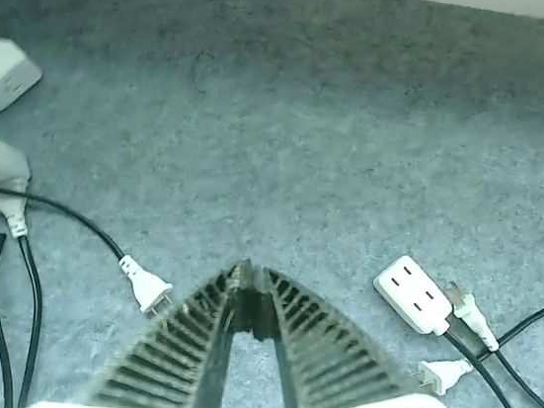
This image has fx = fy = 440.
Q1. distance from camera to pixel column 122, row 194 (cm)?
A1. Its depth is about 33.2 cm.

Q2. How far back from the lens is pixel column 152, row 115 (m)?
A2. Pixel column 152, row 115 sits about 0.346 m away.

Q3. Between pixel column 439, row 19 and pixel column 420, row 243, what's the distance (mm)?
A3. Just about 195 mm.

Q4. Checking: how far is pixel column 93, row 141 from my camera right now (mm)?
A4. The depth is 340 mm.

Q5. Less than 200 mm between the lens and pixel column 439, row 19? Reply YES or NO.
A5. NO

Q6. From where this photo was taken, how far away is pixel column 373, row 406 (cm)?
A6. Roughly 7.6 cm from the viewpoint.

